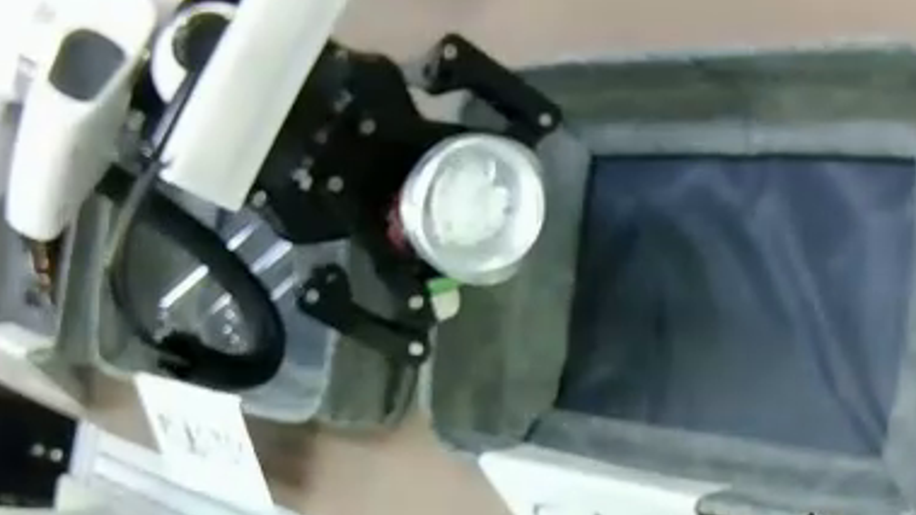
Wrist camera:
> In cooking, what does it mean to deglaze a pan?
It means adding liquid to a hot pan to loosen the browned bits stuck to the bottom.
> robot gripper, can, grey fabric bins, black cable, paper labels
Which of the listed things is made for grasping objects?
Gripper
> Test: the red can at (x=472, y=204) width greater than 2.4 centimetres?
Yes
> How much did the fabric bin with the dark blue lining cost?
The photo doesn't show what the bin cost, so I can't tell.
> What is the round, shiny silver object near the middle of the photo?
It looks like the end of a metal can.
